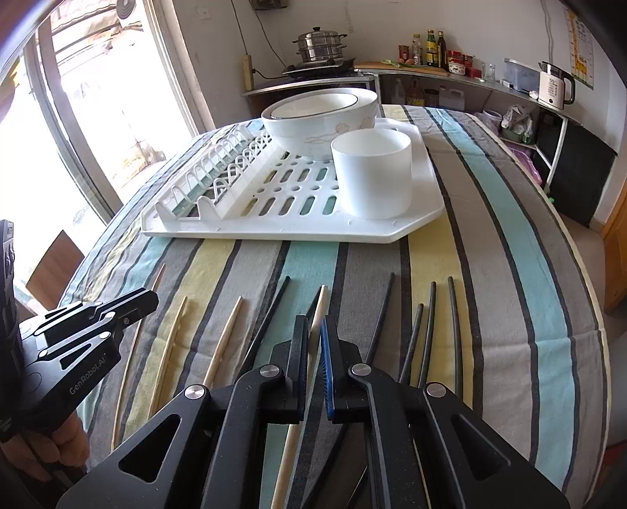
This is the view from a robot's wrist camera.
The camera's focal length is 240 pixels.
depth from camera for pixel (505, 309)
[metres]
0.135 metres
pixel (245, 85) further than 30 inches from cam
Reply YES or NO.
YES
